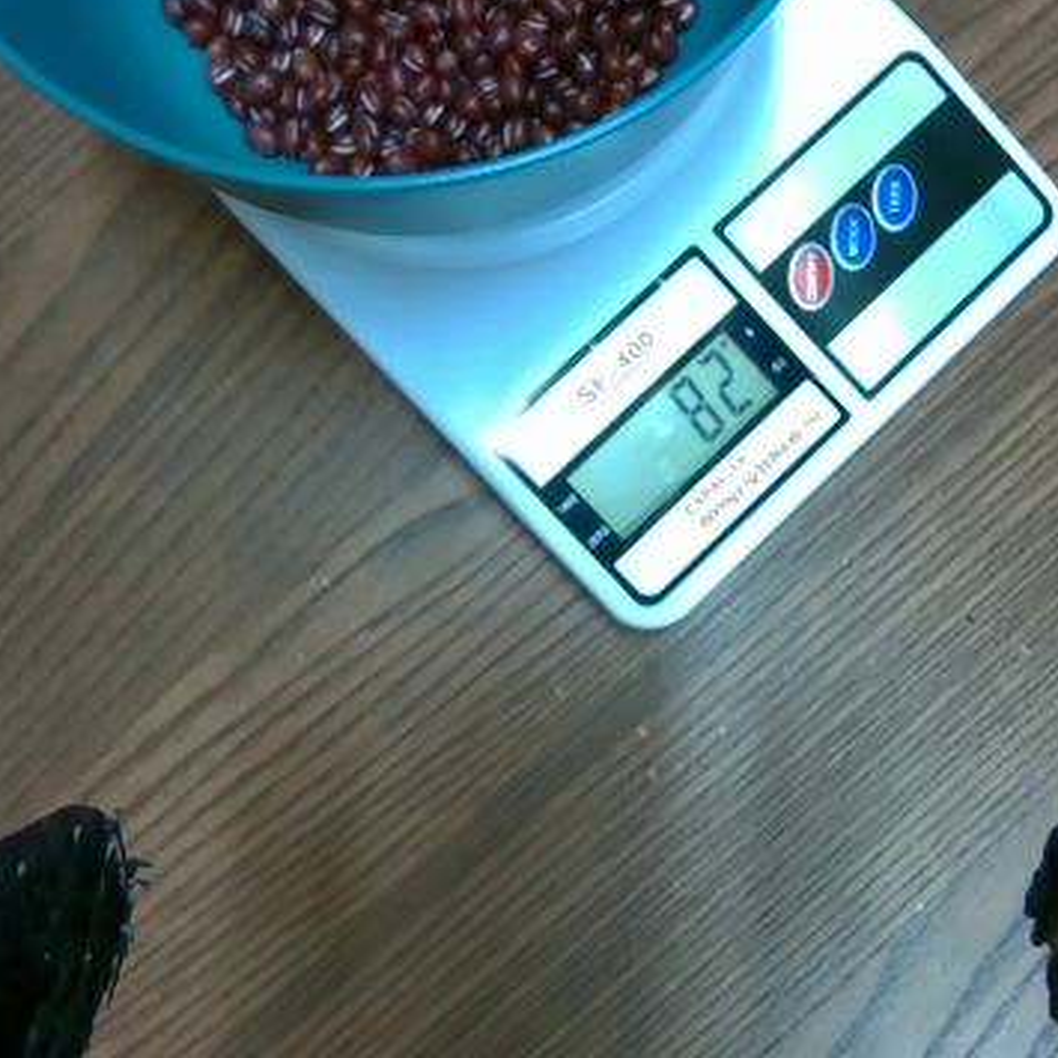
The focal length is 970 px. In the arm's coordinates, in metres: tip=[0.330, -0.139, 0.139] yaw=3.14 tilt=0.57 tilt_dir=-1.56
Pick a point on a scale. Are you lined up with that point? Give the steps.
Scale: pixel (657, 347)
Going straight down, the gripper lands at: (597, 728)
Gap right in the image ~ 0.014 m
Gap up in the image ~ 0.090 m
Image right, in the arm's axes = (cos(yaw), sin(yaw)) = (cos(3.14), sin(3.14)) = (-1.000, 0.002)
Image up, in the arm's axes = (-sin(yaw), cos(yaw)) = (-0.002, -1.000)
Move = gap right * image right + gap up * image up = 0.014 * (-1.000, 0.002) + 0.090 * (-0.002, -1.000) = (-0.014, -0.090) m
Target = tip + move = (0.330, -0.139) + (-0.014, -0.090) = (0.316, -0.229) m
Length of the move = sqrt((-0.014)**2 + (-0.090)**2) = 0.091 m
Lined up (within 0.02 m)? 0.091 >= 0.02, so no
